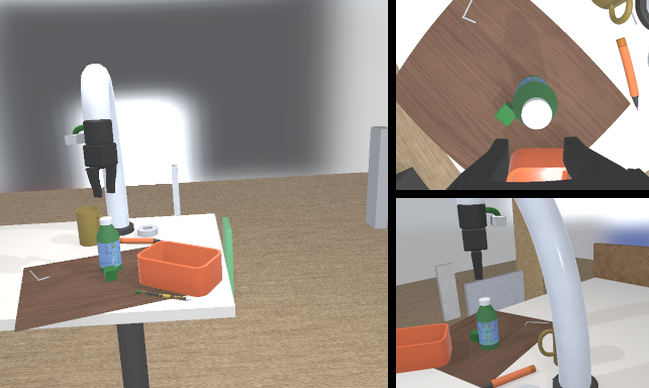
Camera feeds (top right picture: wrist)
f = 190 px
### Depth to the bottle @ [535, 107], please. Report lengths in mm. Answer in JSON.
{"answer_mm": 186}

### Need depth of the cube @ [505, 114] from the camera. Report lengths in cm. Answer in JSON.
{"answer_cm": 30.0}

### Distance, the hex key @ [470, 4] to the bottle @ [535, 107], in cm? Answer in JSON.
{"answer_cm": 22.2}

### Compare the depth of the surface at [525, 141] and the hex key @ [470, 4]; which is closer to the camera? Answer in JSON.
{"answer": "hex key @ [470, 4]"}

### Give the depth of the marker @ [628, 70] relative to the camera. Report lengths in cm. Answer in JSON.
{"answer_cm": 29.5}

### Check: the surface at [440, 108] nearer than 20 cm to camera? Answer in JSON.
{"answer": false}

